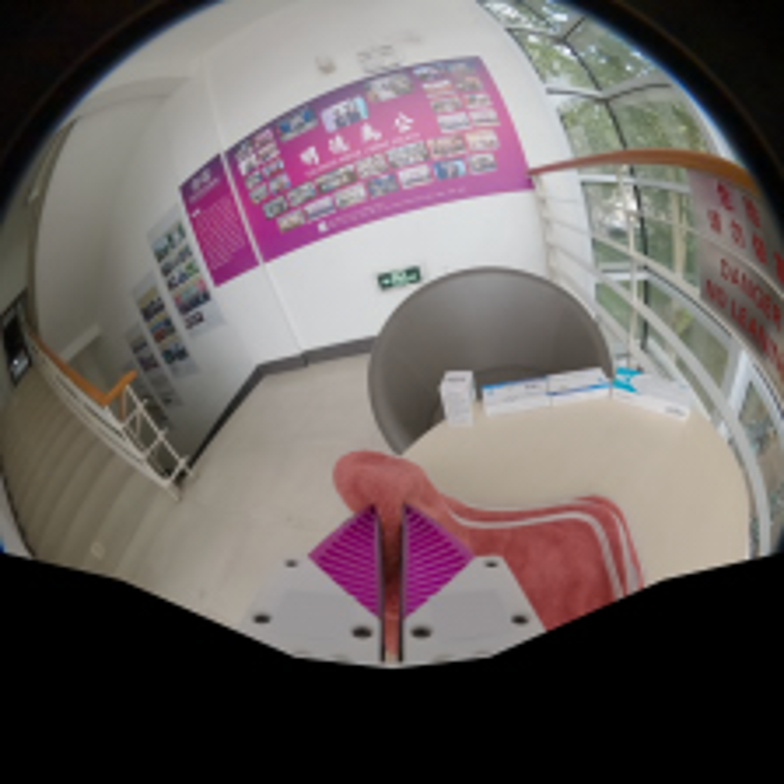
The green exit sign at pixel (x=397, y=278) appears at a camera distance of 2.230 meters.
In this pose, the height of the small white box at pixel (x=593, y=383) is 0.022 meters.
